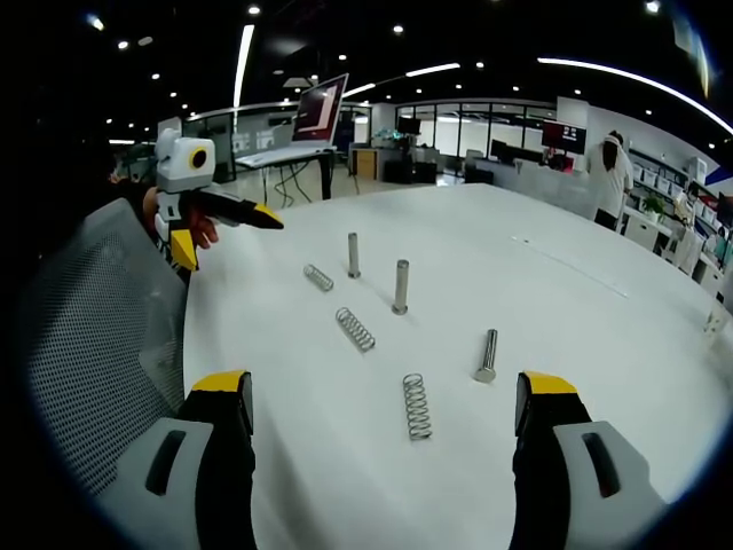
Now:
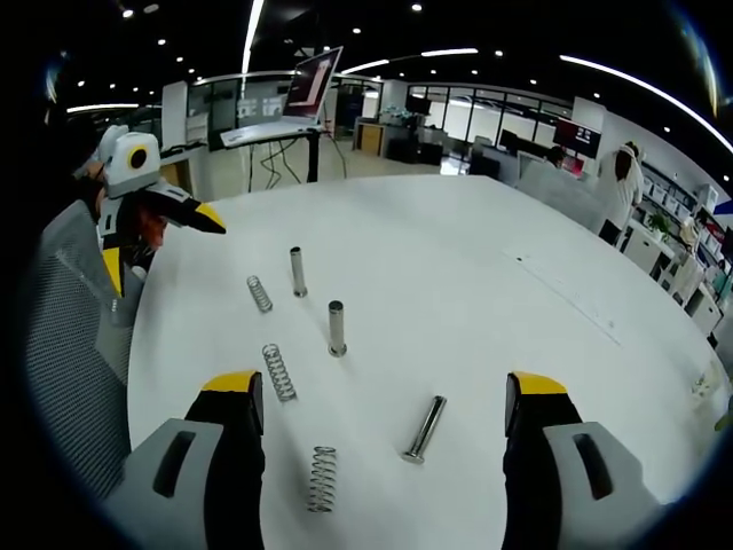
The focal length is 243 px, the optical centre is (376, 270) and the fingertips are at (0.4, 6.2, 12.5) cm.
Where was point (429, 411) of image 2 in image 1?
[488, 339]
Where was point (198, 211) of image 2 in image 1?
[257, 209]
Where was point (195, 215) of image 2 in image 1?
[253, 214]
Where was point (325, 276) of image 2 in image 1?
[369, 264]
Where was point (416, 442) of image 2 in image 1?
[485, 361]
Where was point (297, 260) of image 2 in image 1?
[353, 244]
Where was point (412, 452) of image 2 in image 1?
[484, 367]
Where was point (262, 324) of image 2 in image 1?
[326, 300]
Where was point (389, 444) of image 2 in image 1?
[461, 370]
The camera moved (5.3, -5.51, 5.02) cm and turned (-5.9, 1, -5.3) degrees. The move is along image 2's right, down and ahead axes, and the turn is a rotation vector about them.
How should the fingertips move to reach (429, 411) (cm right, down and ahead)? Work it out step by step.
Match in image 1: (488, 339)
Lens distortion: too large to triangulate
Estimated depth ≈ 16.7 cm
Right of the camera ≈ 4.2 cm
Down from the camera ≈ 11.1 cm
From the fingertips = (right, down, depth) − fingertips = (4.2, 11.1, 16.7) − (0.4, 6.2, 12.5) = (3.8, 4.9, 4.2) cm
Between the fingers? no
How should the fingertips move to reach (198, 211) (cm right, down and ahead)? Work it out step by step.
Match in image 1: (257, 209)
Lens distortion: too large to triangulate
Estimated depth ≈ 21.6 cm
Right of the camera ≈ -20.1 cm
Down from the camera ≈ -6.7 cm
From the fingertips = (right, down, depth) − fingertips = (-20.1, -6.7, 21.6) − (0.4, 6.2, 12.5) = (-20.5, -12.9, 9.1) cm
Between the fingers? no
